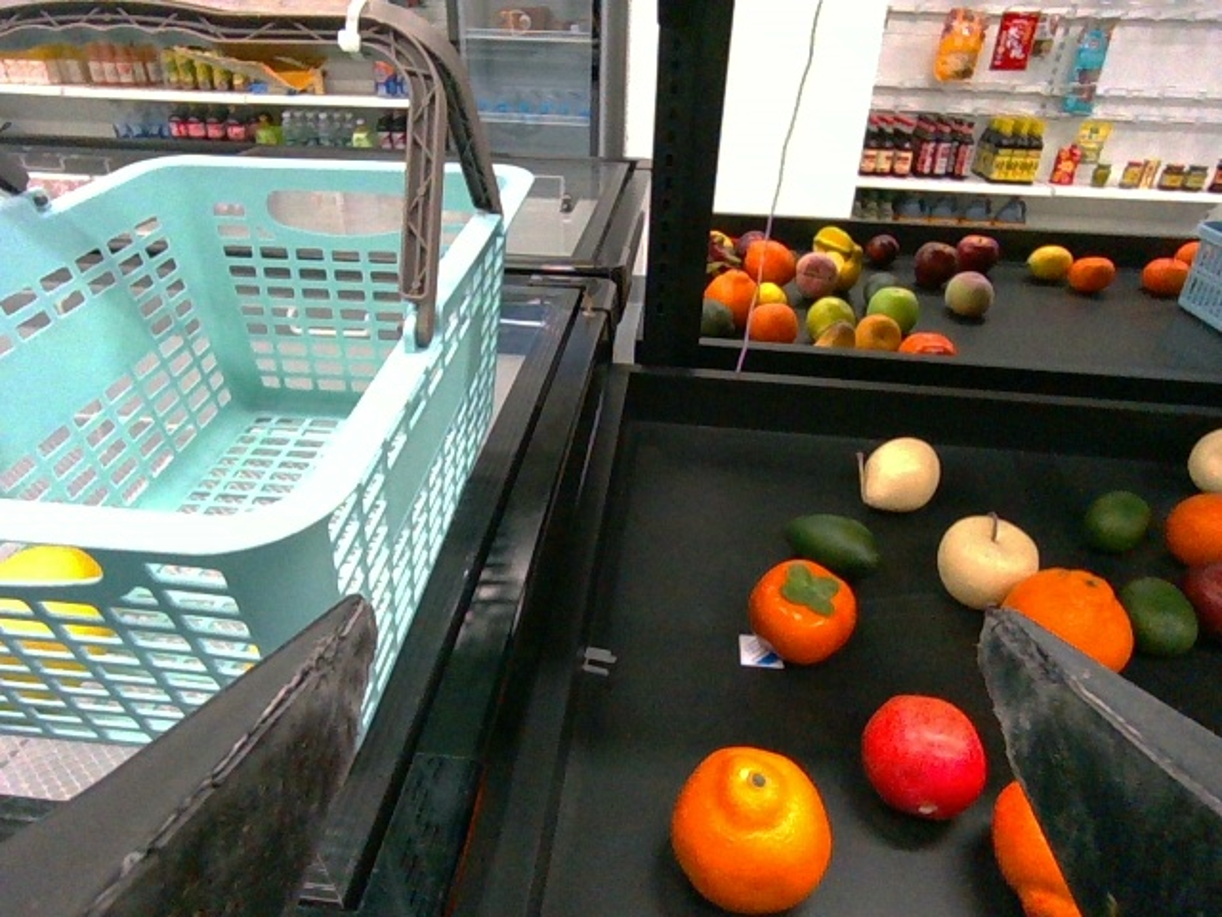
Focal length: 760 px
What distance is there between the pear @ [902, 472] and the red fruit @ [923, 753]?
0.363 m

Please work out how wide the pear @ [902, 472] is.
0.081 m

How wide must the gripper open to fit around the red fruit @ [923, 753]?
0.077 m

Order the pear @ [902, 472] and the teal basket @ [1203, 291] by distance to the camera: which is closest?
the pear

